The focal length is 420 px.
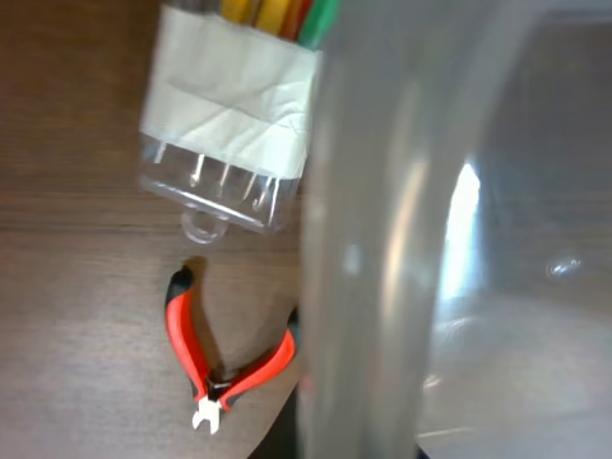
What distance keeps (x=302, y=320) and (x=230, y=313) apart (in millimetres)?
41

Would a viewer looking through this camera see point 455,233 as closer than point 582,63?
No

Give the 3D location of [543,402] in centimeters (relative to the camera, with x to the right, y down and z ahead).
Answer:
(13.7, 10.0, 22.5)

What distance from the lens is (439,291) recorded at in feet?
0.690

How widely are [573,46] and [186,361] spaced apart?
244mm

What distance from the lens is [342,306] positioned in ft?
0.729

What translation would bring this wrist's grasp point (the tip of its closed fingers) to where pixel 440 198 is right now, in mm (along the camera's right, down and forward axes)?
(56, -49, 97)

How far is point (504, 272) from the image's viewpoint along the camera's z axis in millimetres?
201

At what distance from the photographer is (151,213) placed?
0.223 meters

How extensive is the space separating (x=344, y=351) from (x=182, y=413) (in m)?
0.119

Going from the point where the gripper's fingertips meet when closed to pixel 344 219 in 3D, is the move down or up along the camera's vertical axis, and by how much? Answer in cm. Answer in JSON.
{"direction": "up", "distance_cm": 3.9}

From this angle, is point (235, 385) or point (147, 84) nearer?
point (147, 84)

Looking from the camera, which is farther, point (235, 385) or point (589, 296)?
point (235, 385)

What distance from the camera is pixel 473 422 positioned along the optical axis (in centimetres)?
23.8

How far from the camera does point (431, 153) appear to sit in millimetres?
185

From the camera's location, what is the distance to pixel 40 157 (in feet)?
0.725

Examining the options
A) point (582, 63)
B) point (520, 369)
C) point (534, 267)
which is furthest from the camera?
point (520, 369)

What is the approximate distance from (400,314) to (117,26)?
19.3 cm

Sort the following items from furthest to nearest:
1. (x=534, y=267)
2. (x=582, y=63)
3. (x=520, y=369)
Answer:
(x=520, y=369) > (x=534, y=267) > (x=582, y=63)

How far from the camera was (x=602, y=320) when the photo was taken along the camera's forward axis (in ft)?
0.661

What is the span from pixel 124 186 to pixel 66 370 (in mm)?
135

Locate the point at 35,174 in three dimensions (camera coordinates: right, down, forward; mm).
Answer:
(-139, -29, 225)

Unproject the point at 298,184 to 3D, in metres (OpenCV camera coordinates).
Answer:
(-0.003, -0.022, 0.201)

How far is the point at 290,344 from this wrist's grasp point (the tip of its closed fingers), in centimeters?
13.3

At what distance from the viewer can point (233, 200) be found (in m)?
0.213

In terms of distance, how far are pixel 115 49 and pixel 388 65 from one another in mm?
123

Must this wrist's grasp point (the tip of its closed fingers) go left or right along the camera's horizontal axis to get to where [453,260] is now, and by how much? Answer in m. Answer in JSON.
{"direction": "right", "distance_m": 0.066}
